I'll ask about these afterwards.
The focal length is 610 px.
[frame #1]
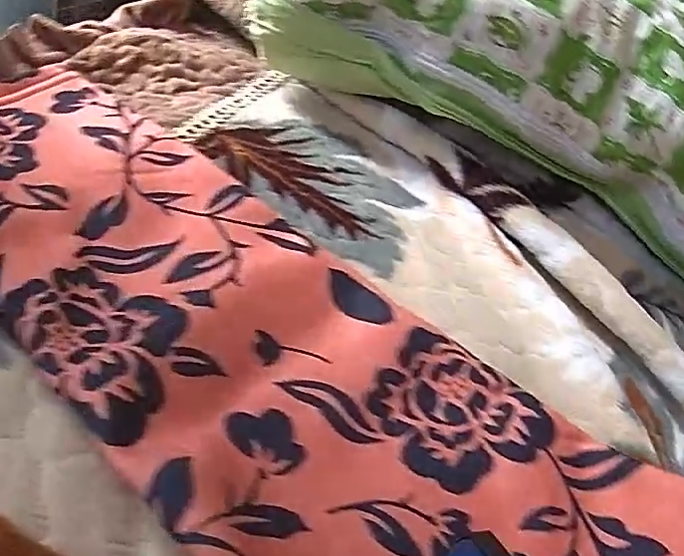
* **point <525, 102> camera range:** 13 in
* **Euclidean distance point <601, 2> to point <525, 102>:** 3 in
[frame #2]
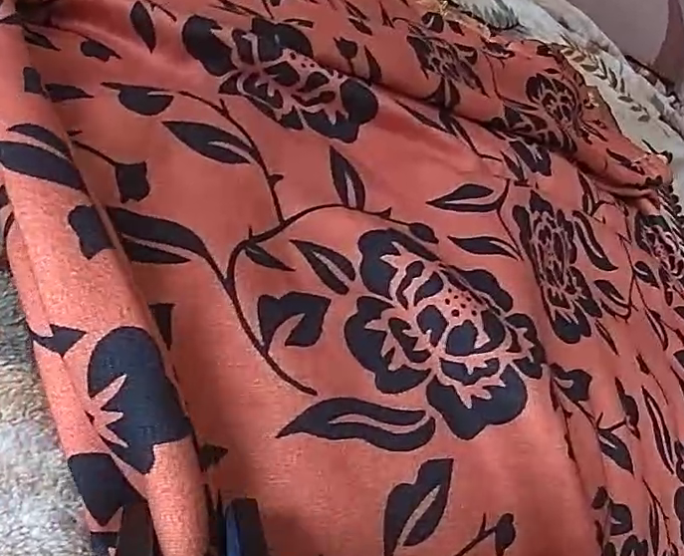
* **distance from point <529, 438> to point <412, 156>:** 5 in
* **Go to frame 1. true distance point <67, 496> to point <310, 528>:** 3 in
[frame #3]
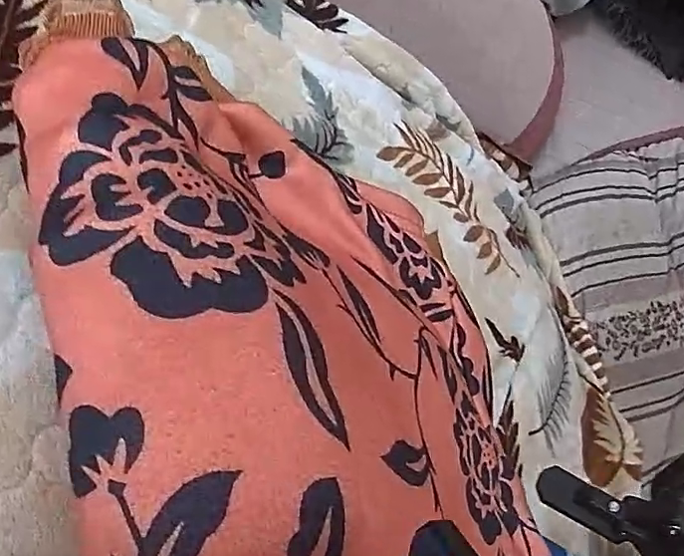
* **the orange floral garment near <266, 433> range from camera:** 5 in
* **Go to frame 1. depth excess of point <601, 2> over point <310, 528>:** 5 in
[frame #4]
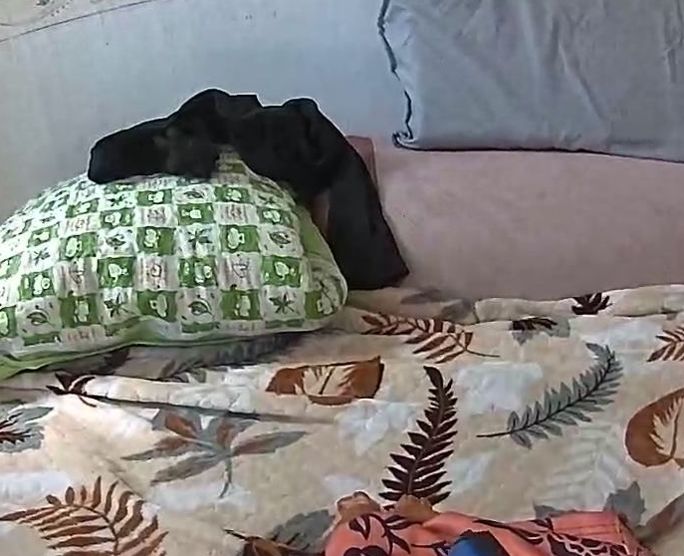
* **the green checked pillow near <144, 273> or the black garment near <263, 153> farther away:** The black garment
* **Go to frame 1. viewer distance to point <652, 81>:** 12 in
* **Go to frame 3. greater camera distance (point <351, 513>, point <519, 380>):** Point <519, 380>
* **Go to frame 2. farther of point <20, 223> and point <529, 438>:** Point <529, 438>
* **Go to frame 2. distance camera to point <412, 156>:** 10 in
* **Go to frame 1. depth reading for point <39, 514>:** 6 in
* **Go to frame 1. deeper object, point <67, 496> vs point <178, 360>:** Point <178, 360>
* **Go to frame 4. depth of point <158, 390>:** 25 in
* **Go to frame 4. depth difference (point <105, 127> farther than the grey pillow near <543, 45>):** 8 in
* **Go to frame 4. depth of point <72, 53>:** 40 in
